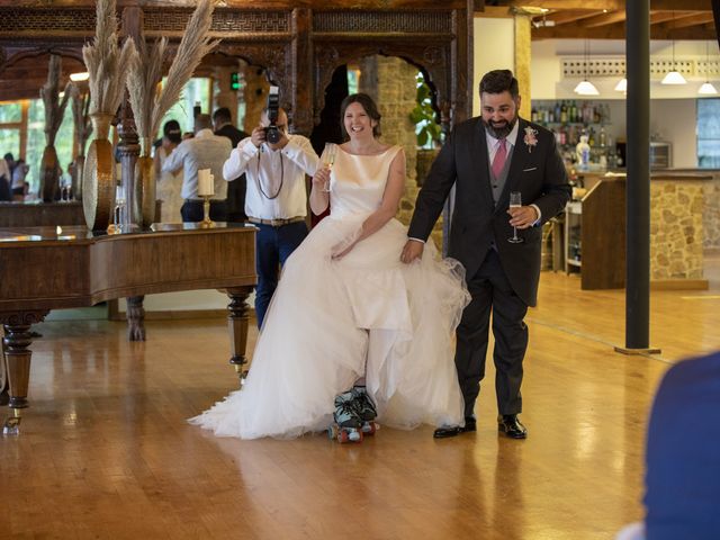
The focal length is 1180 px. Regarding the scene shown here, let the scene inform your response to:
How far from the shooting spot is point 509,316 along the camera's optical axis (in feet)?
16.8

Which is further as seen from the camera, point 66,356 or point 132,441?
point 66,356

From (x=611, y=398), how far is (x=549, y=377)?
2.36 feet

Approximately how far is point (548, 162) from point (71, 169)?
327 inches

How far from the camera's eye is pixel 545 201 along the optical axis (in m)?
5.06

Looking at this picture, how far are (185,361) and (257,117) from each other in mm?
8277

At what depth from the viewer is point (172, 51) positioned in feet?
27.6

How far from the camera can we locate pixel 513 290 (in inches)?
201

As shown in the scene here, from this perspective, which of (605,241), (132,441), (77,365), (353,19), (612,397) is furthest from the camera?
(605,241)

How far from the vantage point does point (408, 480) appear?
4484 millimetres

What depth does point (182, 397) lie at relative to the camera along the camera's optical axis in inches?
249

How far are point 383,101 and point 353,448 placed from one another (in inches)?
325

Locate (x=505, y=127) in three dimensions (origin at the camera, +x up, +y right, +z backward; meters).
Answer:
(0.61, 0.63, -5.09)

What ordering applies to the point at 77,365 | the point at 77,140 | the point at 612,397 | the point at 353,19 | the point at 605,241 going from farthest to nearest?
the point at 77,140 > the point at 605,241 > the point at 353,19 > the point at 77,365 > the point at 612,397

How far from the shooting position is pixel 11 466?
4789mm

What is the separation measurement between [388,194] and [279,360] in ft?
2.99

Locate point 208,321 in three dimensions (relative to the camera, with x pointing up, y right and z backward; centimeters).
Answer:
(-41, -122, -954)

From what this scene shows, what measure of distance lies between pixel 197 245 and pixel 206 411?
83 cm

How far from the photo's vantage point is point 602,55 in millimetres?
17516

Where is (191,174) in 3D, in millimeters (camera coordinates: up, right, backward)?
(724, -1281, -8984)

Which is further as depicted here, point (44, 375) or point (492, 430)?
point (44, 375)

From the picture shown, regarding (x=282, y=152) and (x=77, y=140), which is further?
(x=77, y=140)

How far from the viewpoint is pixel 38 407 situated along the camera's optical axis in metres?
6.09
